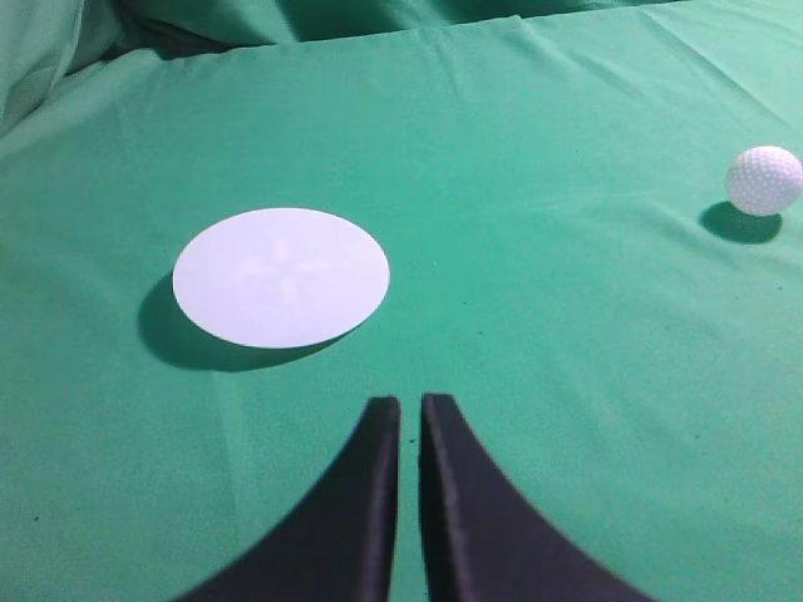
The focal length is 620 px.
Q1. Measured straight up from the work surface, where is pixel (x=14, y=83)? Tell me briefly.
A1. It's 3.4cm up.

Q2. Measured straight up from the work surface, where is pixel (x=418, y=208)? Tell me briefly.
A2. Its height is 0.0cm.

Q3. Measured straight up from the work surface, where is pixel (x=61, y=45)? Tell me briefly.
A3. It's 3.7cm up.

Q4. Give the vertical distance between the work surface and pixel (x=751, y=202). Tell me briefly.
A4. It's 1.6cm up.

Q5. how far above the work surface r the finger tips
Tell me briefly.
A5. The drop is 11.9cm.

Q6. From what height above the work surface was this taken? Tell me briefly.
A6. The camera is at 22.1cm.

